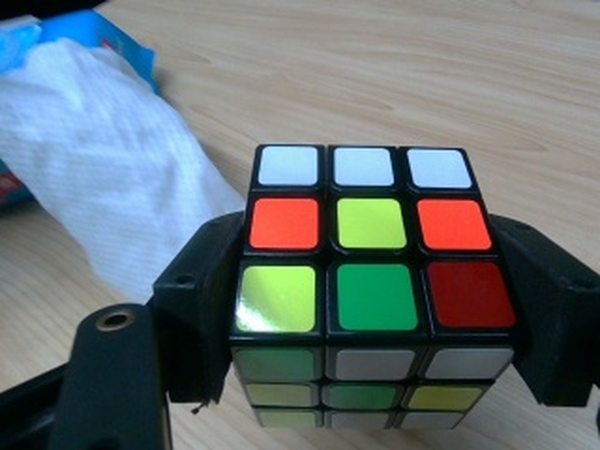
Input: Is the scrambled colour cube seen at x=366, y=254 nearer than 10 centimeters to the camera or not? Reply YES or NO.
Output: YES
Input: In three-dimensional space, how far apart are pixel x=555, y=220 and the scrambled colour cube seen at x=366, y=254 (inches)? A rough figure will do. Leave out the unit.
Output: 7
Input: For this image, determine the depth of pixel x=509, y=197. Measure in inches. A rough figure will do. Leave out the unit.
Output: 8
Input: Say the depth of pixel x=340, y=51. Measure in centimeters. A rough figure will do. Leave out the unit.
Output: 33
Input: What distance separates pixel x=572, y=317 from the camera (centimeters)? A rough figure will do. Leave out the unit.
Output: 6
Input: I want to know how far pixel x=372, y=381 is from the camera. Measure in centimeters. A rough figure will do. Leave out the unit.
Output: 8
